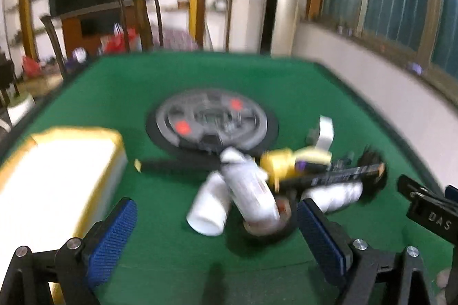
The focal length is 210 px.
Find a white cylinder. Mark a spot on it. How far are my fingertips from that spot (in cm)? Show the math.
Where the fingertips would meet: pixel (216, 195), depth ≈ 13.1 cm
White cylinder: pixel (209, 210), depth ≈ 19.0 cm
Forward = object depth - fingertip depth = 19.0 - 13.1 = 5.9 cm
Right of the fingertips ≈ -0.6 cm
Down from the fingertips ≈ 3.1 cm
Distance = √(forward² + right² + down²) = √(5.9² + (-0.6)² + 3.1²) = 6.7 cm
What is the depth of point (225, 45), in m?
2.173
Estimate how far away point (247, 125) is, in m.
0.358
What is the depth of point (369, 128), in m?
0.390
